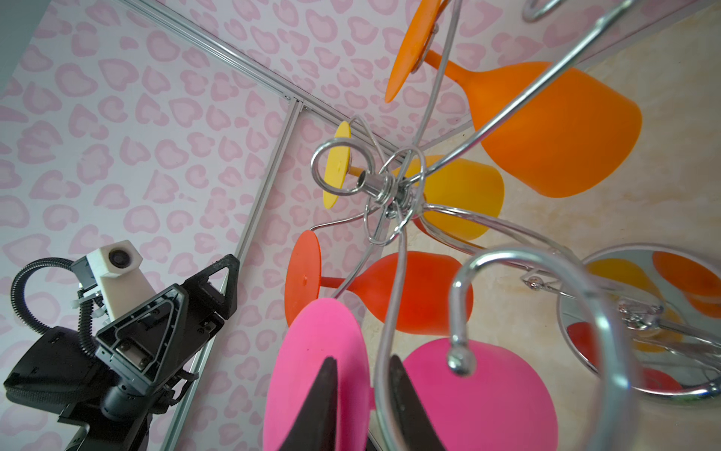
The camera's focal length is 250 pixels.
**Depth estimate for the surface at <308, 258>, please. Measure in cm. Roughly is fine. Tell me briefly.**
Relative to the camera, the surface at <308, 258> sits at a depth of 19 cm.

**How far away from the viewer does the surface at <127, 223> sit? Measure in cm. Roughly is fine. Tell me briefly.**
The camera sees the surface at <127, 223> at a depth of 61 cm.

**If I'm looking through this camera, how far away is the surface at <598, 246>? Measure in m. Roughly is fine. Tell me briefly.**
Measured from the camera, the surface at <598, 246> is 0.32 m away.

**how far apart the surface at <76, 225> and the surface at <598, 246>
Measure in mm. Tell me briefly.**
The surface at <76, 225> and the surface at <598, 246> are 984 mm apart.

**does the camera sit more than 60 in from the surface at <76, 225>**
no

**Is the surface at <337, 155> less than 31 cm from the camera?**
yes

